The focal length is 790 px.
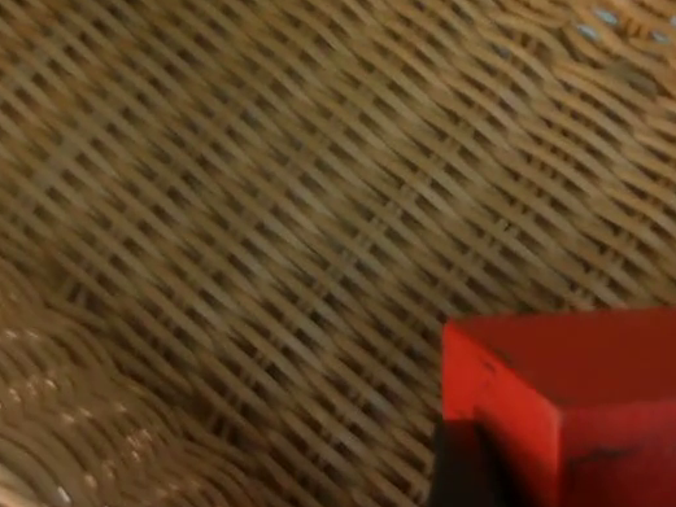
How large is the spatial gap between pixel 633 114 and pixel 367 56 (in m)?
0.068

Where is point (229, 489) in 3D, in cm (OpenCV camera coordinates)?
(-2.3, 5.0, 17.1)

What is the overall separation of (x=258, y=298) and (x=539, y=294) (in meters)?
0.066

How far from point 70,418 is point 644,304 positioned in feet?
0.419

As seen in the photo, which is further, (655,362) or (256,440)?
(256,440)

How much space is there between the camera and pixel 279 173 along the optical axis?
199mm

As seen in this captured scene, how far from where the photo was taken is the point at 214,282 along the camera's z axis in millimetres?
192

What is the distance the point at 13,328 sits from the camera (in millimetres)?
175

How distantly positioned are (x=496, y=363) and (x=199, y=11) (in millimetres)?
147

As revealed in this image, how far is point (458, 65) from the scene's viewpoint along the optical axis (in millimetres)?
204

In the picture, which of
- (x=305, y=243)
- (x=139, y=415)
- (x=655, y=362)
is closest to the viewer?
(x=655, y=362)

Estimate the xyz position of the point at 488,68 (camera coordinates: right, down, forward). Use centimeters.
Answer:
(3.9, -4.8, 20.4)

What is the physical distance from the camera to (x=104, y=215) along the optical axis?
0.199m

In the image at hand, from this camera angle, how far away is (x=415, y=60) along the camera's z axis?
20.5 cm

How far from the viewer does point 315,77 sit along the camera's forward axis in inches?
8.14

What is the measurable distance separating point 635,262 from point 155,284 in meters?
0.115

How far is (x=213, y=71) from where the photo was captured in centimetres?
20.9

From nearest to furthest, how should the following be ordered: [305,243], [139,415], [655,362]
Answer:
1. [655,362]
2. [139,415]
3. [305,243]

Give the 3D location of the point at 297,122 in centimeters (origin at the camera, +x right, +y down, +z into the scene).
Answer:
(-1.0, -3.4, 20.4)

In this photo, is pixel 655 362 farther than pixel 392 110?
No

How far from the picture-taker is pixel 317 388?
184 mm

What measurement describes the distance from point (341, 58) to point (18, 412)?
0.115m

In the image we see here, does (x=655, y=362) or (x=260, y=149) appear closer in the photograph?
(x=655, y=362)
